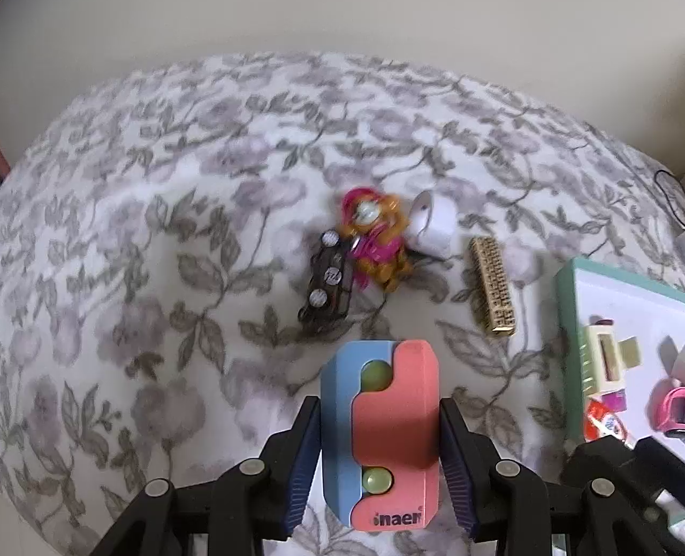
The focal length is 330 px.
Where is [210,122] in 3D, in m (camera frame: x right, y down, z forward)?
(-0.162, -0.191, 0.346)

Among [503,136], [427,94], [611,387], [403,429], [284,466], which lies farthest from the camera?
[427,94]

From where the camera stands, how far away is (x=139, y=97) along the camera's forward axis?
410 millimetres

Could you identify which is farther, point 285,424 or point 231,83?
point 231,83

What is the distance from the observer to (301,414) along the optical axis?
10.4 cm

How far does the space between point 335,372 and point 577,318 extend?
19.0cm

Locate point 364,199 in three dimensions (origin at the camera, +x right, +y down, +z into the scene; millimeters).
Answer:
(15, -57, 232)

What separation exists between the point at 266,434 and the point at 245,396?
29 mm

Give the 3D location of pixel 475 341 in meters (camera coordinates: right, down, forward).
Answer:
(0.094, 0.044, 0.216)

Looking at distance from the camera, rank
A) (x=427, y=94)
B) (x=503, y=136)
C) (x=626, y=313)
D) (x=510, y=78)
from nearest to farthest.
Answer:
(x=626, y=313)
(x=503, y=136)
(x=427, y=94)
(x=510, y=78)

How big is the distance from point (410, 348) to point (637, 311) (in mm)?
286

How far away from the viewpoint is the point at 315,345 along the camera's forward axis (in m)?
0.21

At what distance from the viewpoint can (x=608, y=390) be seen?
0.16 m

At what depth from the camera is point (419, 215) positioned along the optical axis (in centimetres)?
21.5

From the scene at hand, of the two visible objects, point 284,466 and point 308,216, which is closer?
point 284,466

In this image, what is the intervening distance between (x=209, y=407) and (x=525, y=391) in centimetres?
21.9

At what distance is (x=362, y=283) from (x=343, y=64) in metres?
0.37

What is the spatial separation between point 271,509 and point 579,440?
0.662ft

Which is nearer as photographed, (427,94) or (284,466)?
(284,466)

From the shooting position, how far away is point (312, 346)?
215 millimetres

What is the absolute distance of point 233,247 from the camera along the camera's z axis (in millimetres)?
254

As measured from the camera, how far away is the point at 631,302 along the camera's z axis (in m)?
0.23

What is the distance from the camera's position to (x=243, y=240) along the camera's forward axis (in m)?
0.26
